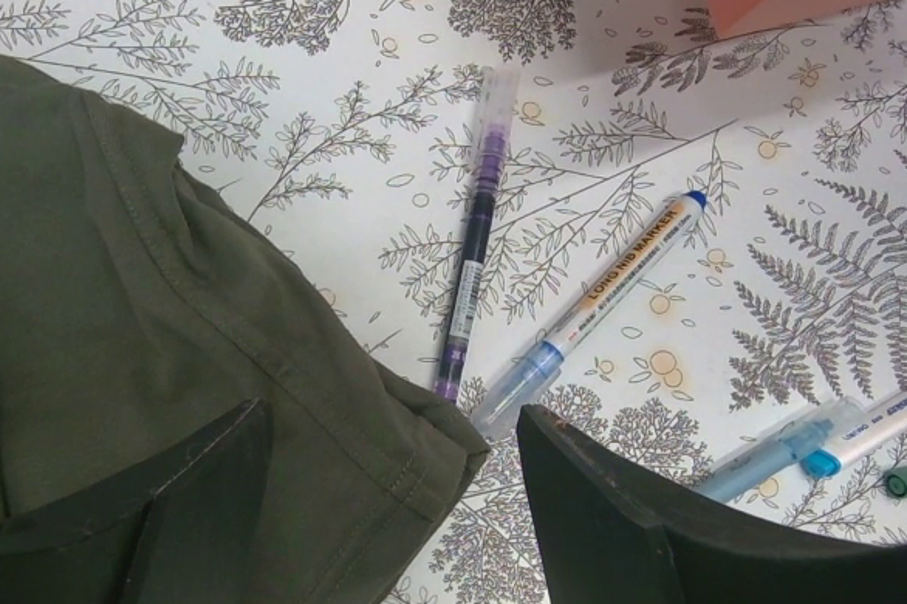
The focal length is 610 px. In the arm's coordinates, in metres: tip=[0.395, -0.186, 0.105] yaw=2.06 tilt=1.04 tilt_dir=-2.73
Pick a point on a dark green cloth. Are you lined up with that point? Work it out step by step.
Dark green cloth: pixel (104, 307)
Where the gripper would land, going straight down: (376, 422)
Gap right in the image ≈ -0.089 m
Gap up in the image ≈ 0.036 m
Image right, in the arm's axes = (cos(yaw), sin(yaw)) = (cos(2.06), sin(2.06)) = (-0.470, 0.883)
Image up, in the arm's axes = (-sin(yaw), cos(yaw)) = (-0.883, -0.470)
Move = gap right · image right + gap up · image up = -0.089 · (-0.470, 0.883) + 0.036 · (-0.883, -0.470) = (0.010, -0.096) m
Goal = tip + move = (0.395, -0.186) + (0.010, -0.096) = (0.405, -0.282) m
Distance to move = √(0.010² + (-0.096)²) = 0.097 m
Lined up (within 0.02 m)? 0.097 ≥ 0.02, so no
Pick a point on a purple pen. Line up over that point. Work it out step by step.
Purple pen: pixel (499, 89)
Where the gripper would land, going straight down: (376, 422)
Gap right in the image ≈ 0.050 m
Gap up in the image ≈ 0.135 m
Image right, in the arm's axes = (cos(yaw), sin(yaw)) = (cos(2.06), sin(2.06)) = (-0.470, 0.883)
Image up, in the arm's axes = (-sin(yaw), cos(yaw)) = (-0.883, -0.470)
Move = gap right · image right + gap up · image up = 0.050 · (-0.470, 0.883) + 0.135 · (-0.883, -0.470) = (-0.143, -0.019) m
Goal = tip + move = (0.395, -0.186) + (-0.143, -0.019) = (0.252, -0.205) m
Distance to move = √((-0.143)² + (-0.019)²) = 0.144 m
Lined up already (within 0.02 m)? 0.144 ≥ 0.02, so no
